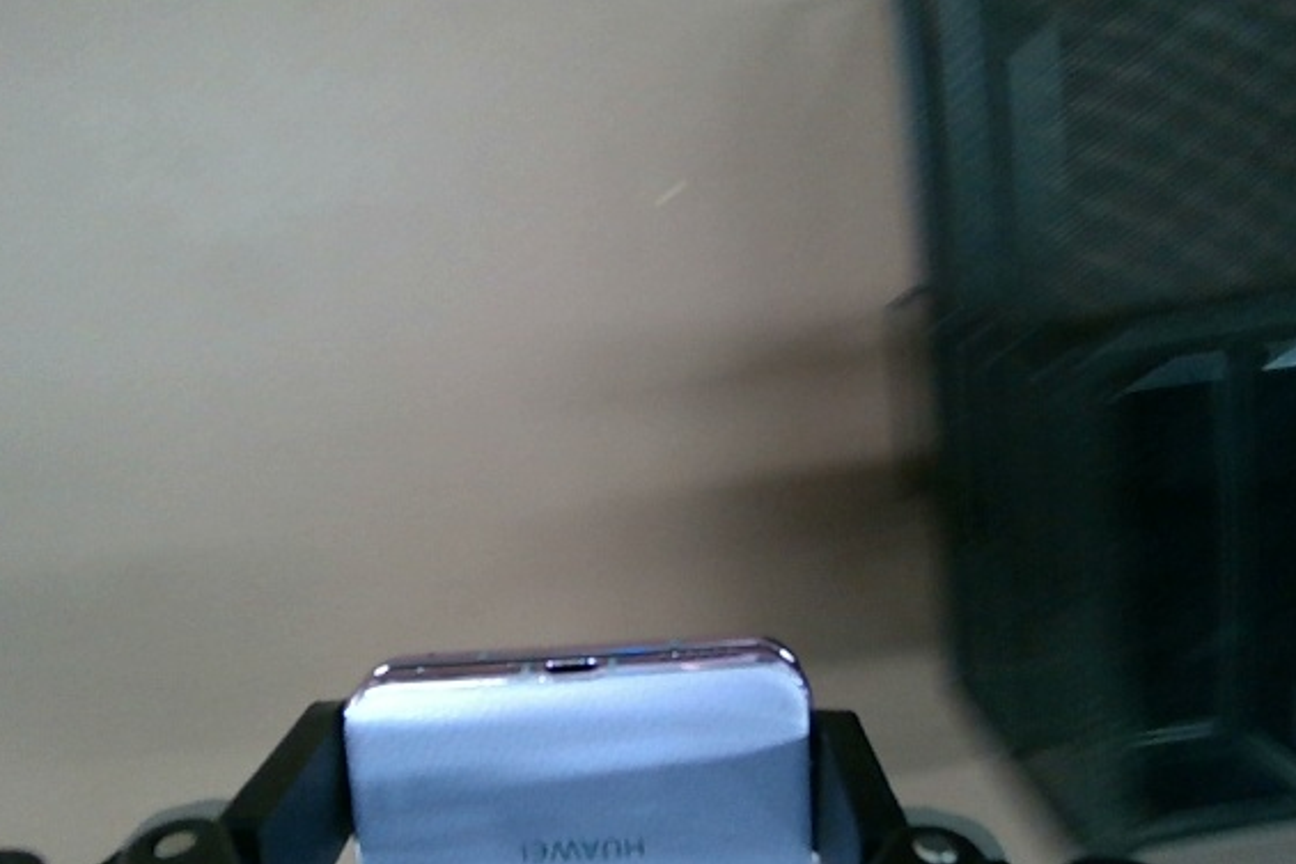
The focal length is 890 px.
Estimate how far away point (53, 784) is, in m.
0.42
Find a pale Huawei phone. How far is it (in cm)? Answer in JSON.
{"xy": [590, 805], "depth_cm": 14.0}
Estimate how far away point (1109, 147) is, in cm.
38.1
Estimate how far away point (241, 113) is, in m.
0.36
